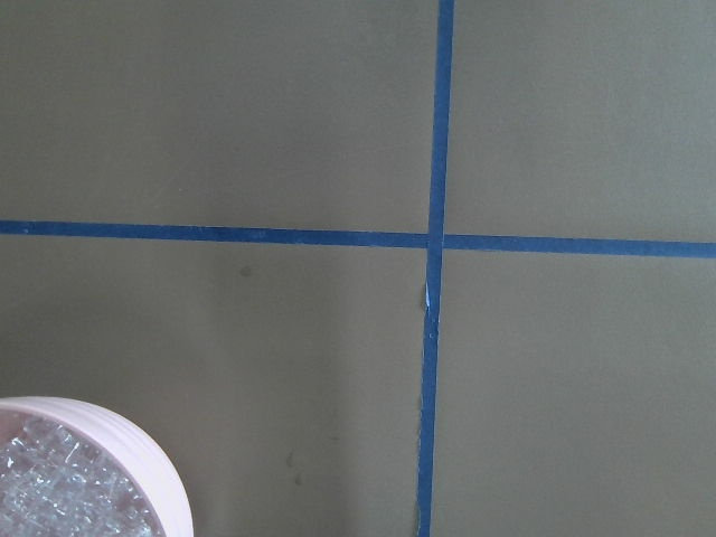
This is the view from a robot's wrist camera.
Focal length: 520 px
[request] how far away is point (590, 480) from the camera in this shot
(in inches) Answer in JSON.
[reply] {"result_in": 13.9}
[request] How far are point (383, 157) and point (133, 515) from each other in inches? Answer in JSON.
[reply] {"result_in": 11.1}
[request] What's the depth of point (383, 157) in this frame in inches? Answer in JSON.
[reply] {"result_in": 13.9}
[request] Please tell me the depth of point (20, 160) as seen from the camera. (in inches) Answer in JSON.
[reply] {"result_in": 14.5}
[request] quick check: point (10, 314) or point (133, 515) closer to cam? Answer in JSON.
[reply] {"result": "point (133, 515)"}
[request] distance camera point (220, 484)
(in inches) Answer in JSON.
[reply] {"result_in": 14.5}
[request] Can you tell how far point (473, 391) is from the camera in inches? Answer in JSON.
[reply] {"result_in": 14.0}
